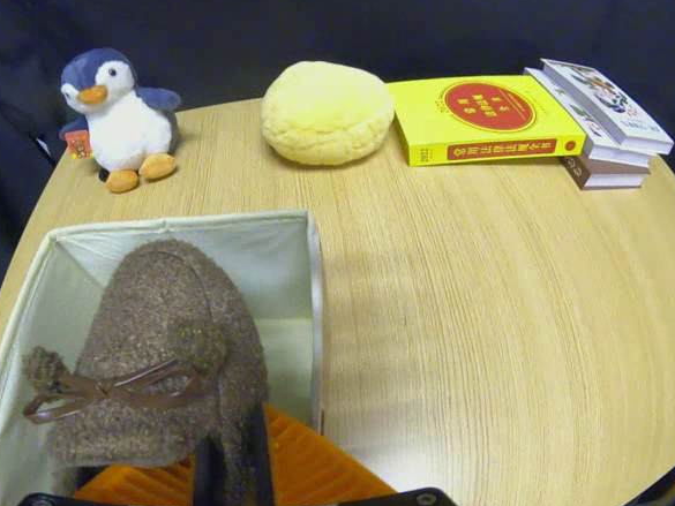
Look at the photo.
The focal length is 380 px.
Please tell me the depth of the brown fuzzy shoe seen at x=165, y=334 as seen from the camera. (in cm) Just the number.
13.6
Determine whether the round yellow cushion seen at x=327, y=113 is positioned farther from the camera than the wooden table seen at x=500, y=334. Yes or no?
yes
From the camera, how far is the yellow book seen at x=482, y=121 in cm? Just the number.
45.2
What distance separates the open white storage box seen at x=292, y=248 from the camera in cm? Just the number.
23.2
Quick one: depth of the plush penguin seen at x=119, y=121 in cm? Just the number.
39.3
